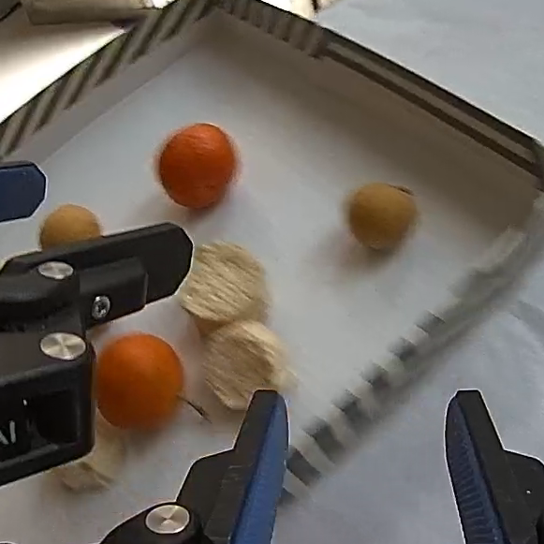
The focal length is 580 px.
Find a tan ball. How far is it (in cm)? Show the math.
Pixel: (380, 213)
Edge pixels: (346, 216), (416, 216)
Span in the image = 416 - 346 = 70 px
Physical span ≈ 2.4 cm
Depth = focal length × physical span / span in the image = 580 × 2.4 / 70 = 19.9 cm
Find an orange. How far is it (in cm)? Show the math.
Pixel: (198, 162)
Edge pixels: (180, 130), (216, 202)
Span in the image = √((216 - 180)² + (202 - 130)²) = 80 px
Physical span ≈ 3.2 cm
Depth = focal length × physical span / span in the image = 580 × 3.2 / 80 = 23.2 cm
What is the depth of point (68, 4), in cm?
188.6
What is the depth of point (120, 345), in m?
0.170
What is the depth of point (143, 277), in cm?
11.8
